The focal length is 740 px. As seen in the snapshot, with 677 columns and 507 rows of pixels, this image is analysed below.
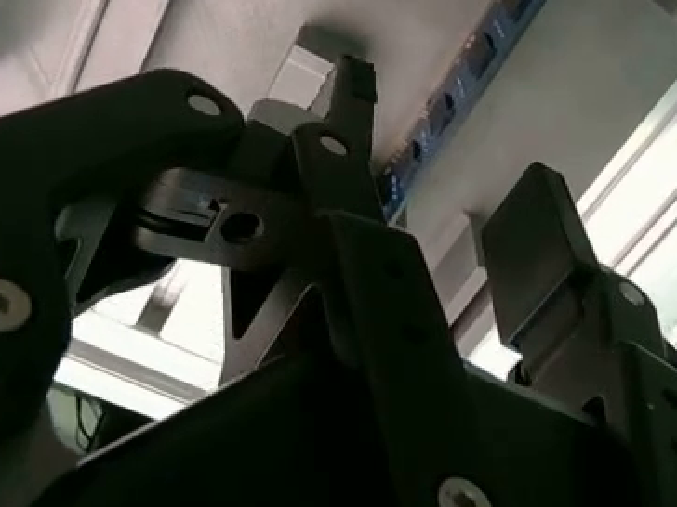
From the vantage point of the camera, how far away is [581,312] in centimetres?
11.6

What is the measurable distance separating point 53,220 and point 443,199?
0.140 metres

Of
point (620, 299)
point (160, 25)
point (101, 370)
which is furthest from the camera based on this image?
point (101, 370)

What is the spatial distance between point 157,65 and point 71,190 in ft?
0.372

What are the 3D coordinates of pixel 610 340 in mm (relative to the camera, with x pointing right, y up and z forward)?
(39, -13, 104)

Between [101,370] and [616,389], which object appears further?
[101,370]

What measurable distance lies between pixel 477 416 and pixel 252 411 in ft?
0.086

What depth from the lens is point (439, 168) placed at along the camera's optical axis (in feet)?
0.657

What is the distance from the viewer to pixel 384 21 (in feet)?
0.583

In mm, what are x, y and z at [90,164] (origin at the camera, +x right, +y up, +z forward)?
(-29, 11, 87)

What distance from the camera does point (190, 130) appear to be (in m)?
0.101

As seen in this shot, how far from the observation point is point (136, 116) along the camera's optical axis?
0.321 ft

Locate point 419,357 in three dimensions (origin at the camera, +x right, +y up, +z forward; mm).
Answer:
(9, -11, 79)

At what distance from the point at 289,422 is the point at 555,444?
32 mm

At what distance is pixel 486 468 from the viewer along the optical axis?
0.229ft

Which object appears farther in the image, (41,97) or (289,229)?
(41,97)

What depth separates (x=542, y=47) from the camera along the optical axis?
0.179 metres

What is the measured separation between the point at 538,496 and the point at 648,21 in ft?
0.453

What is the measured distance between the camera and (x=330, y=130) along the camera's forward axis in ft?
0.387

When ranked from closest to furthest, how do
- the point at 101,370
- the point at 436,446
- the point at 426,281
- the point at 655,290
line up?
1. the point at 436,446
2. the point at 426,281
3. the point at 655,290
4. the point at 101,370

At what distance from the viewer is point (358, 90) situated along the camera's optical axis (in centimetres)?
13.6

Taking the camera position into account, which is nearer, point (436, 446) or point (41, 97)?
point (436, 446)
